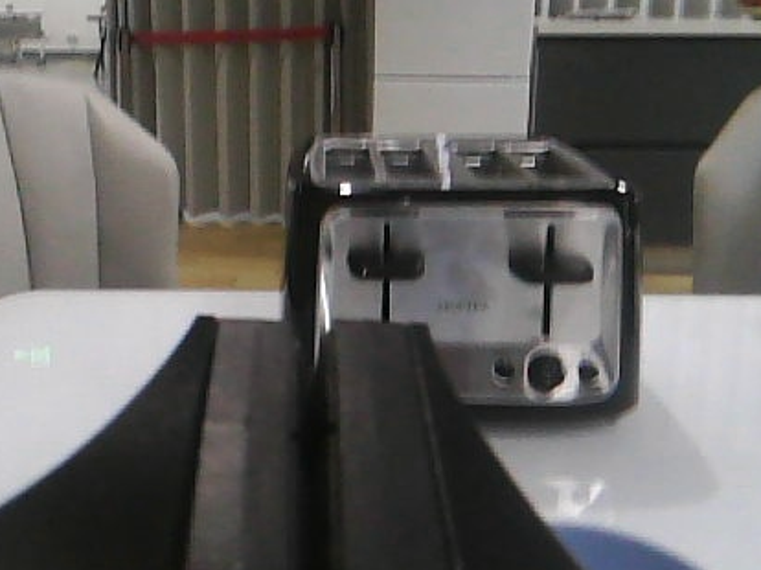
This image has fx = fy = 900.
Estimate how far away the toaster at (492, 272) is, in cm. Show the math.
Physical size ≈ 24.9 cm
Edges: (286, 266), (638, 277)
Size in the image = √((638 - 286)² + (277 - 266)²) = 352 px
Depth = focal length × physical size / size in the image = 900 × 24.9 / 352 = 63.7 cm
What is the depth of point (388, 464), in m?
0.087
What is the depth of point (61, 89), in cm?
166.4
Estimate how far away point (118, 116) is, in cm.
168.1
